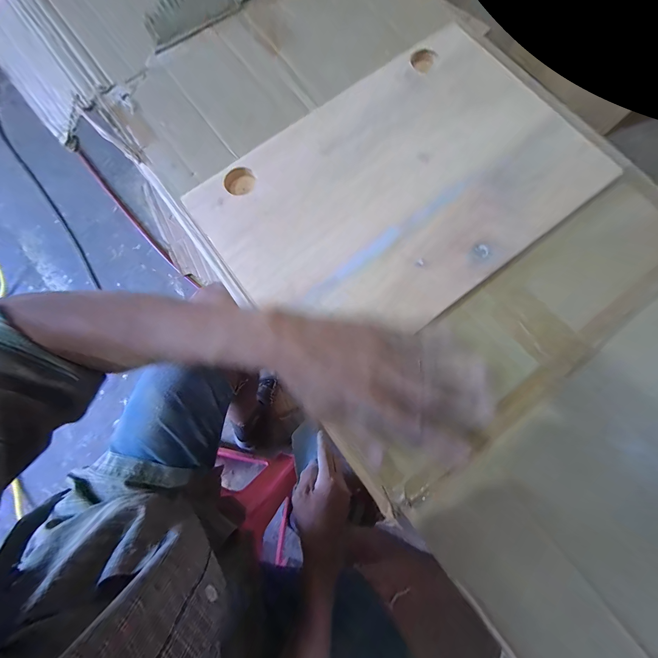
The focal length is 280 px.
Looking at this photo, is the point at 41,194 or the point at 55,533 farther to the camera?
the point at 41,194

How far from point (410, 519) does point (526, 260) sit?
0.918 ft

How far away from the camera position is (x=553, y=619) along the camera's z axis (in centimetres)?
29.0

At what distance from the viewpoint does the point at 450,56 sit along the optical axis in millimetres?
329

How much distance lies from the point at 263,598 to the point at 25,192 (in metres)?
1.337

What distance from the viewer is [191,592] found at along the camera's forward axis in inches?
8.57

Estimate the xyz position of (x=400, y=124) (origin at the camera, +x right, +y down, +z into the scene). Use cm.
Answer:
(7.9, -22.5, 30.9)

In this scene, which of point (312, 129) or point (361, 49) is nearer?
point (312, 129)

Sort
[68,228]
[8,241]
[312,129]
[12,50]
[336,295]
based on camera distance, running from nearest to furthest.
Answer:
[336,295], [312,129], [12,50], [68,228], [8,241]

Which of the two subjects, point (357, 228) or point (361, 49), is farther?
point (361, 49)

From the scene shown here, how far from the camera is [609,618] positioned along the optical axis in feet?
0.841

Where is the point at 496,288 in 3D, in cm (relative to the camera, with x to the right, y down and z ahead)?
(17.2, -4.2, 28.8)

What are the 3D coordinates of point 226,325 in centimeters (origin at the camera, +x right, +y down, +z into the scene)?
(-7.4, -0.3, 20.3)

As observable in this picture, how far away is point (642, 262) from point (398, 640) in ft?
1.556

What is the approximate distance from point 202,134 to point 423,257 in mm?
291

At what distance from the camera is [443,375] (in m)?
0.204

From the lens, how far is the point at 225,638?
29.7cm

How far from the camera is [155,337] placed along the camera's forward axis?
0.204m

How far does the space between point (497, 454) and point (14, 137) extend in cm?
158.9

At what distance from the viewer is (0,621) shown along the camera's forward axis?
0.185 meters

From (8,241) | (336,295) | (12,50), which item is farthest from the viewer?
(8,241)

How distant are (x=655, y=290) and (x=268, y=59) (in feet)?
1.665

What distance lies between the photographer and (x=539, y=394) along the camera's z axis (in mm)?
270
